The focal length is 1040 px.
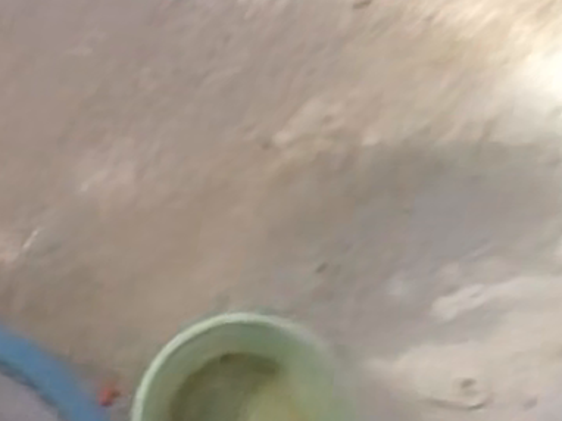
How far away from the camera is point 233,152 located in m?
0.83

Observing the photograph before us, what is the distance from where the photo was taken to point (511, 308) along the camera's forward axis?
0.84m

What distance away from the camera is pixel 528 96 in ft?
2.82

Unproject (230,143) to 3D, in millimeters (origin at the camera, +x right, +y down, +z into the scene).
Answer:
(-41, -54, 834)

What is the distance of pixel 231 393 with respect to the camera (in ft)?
2.68

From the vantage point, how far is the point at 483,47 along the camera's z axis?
86.1 centimetres

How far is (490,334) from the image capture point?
32.94 inches

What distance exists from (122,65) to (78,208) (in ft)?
0.40

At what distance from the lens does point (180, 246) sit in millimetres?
831

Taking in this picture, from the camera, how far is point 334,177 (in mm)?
842

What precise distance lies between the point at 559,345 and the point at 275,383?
0.724 feet

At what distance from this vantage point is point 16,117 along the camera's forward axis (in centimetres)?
82.9

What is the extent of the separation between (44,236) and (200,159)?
13.9cm

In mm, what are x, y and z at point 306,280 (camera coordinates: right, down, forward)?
(20, 55, 834)

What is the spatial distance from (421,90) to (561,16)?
132mm

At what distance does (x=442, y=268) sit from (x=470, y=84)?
0.15m

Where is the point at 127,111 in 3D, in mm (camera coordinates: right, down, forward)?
(-124, -80, 831)
